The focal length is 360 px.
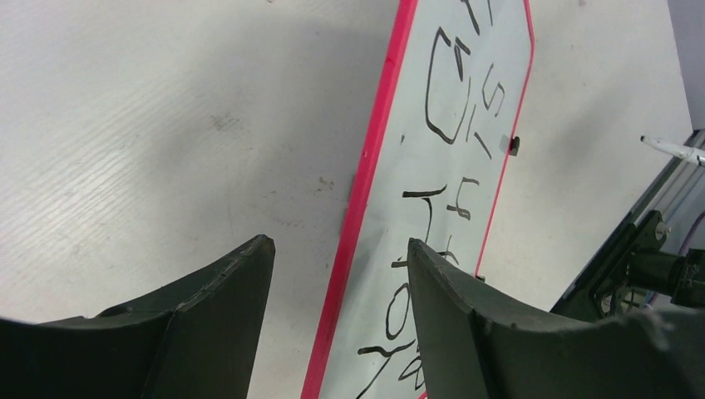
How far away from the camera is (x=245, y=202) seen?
0.29 m

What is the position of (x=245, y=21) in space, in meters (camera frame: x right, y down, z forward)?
(-0.079, -0.139, 0.271)

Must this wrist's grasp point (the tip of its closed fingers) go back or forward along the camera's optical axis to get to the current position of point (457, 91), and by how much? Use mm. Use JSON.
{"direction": "forward", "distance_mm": 53}

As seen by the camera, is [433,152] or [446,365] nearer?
[446,365]

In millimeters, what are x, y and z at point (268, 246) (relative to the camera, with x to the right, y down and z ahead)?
(-33, 17, 146)

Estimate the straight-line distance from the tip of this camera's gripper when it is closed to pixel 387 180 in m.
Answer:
0.04

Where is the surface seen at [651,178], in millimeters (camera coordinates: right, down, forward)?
(482, -41, 568)

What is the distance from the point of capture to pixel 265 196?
11.67 inches

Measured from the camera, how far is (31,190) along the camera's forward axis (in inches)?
8.94

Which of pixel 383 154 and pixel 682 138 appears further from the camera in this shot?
pixel 682 138

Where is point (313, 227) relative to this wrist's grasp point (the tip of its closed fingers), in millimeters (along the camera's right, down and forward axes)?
(-28, 4, 169)

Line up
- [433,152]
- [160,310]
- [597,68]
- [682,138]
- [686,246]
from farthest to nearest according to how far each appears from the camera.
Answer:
[686,246] → [682,138] → [597,68] → [433,152] → [160,310]

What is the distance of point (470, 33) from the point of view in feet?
0.65

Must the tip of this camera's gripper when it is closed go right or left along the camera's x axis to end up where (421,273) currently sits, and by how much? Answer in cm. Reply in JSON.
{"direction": "right", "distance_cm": 2.9}

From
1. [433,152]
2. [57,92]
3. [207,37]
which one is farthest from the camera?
[207,37]

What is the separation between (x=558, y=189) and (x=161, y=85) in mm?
460

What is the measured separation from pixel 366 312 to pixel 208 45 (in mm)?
222

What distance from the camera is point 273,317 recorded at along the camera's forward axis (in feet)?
1.03

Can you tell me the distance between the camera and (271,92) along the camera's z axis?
0.29 meters

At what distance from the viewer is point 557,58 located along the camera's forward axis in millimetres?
430

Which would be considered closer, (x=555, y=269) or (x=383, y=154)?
(x=383, y=154)

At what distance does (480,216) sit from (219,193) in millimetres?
219

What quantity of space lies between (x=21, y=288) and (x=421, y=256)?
265 millimetres

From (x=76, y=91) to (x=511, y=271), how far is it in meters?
0.46

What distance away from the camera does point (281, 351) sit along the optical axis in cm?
32.1

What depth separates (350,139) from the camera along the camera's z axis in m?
0.32

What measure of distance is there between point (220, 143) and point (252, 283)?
183 millimetres
